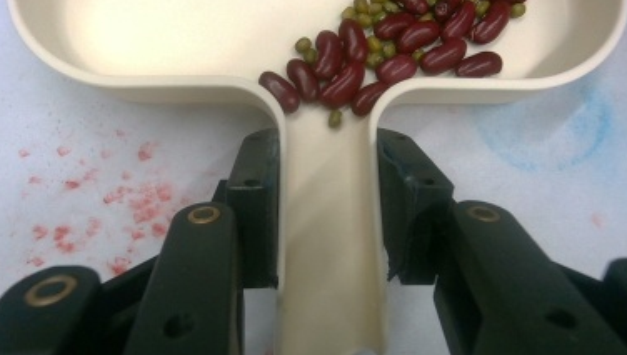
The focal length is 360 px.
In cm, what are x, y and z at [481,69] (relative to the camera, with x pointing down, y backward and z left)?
(-3.2, -11.0, -5.0)

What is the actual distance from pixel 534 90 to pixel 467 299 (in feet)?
0.207

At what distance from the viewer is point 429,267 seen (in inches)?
3.05

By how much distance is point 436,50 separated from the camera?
108mm

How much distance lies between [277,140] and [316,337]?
0.054 meters

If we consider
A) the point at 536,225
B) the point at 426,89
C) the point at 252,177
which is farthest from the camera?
the point at 536,225

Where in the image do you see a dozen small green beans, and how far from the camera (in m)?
(366, 7), 0.113 m

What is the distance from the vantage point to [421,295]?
0.365 ft

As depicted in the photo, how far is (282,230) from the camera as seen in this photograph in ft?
0.308

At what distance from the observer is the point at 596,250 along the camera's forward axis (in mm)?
115

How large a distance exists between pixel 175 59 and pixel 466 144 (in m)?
0.096

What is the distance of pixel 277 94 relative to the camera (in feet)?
0.345

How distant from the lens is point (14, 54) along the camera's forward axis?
11.9 centimetres

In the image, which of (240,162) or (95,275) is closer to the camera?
(95,275)

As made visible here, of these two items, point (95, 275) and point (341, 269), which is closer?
point (95, 275)

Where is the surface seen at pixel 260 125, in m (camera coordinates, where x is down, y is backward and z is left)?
(-0.016, -0.109, 0.016)

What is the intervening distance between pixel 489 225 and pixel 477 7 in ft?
0.269

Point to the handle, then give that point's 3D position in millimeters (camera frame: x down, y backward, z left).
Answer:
[332, 259], at (23, -102, -5)

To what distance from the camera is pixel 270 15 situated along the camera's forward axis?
11.5cm
